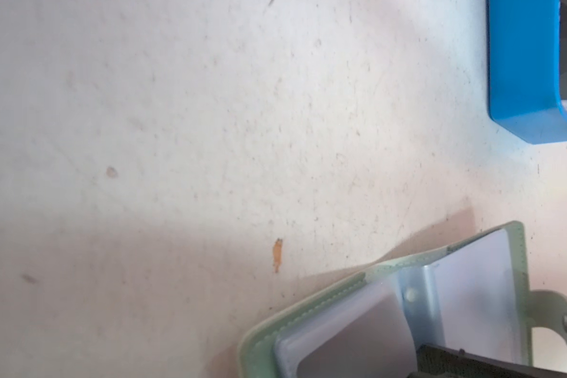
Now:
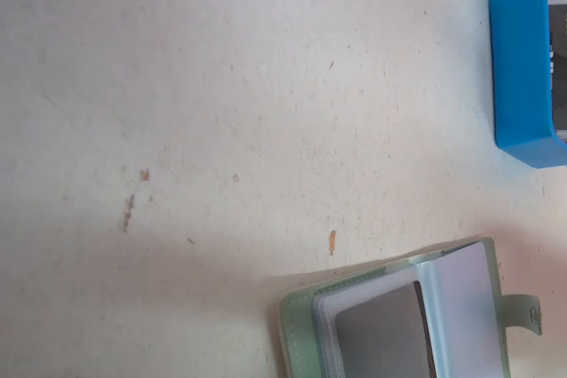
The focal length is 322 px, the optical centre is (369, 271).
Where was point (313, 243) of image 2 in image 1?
[249, 259]
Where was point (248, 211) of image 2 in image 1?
[138, 222]
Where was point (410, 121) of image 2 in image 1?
[385, 86]
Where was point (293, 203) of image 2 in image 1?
[214, 205]
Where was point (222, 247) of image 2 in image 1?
[93, 282]
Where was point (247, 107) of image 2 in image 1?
[127, 59]
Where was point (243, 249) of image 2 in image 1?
[132, 279]
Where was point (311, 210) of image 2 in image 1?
[244, 213]
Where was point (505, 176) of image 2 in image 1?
[498, 154]
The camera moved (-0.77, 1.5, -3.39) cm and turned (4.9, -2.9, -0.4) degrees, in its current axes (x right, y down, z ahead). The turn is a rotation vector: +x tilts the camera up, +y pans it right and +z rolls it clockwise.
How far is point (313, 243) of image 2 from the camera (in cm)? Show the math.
Match in image 1: (249, 259)
Lens distortion: small
Corrected for the turn = (249, 259) rotated by (-4.9, 2.9, 0.4) degrees = (267, 286)
Parallax in x = 267 - 313 = -46 px
Pixels from centre = 267 - 369 = -102 px
Depth = (focal length × move right - pixels from centre × move ahead) / parallax = (322 × (-0.77) - (-102) × (-3.39)) / (-46) = (-247.94 - 345.78) / (-46) = -593.72 / (-46) = 12.9 cm
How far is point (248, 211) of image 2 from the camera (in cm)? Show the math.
Match in image 1: (138, 222)
Lens distortion: small
Corrected for the turn = (138, 222) rotated by (-4.9, 2.9, 0.4) degrees = (164, 250)
Parallax in x = 164 - 248 = -84 px
Pixels from centre = 164 - 369 = -205 px
Depth = (focal length × move right - pixels from centre × move ahead) / parallax = (322 × (-0.77) - (-205) × (-3.39)) / (-84) = (-247.94 - 694.95) / (-84) = -942.89 / (-84) = 11.2 cm
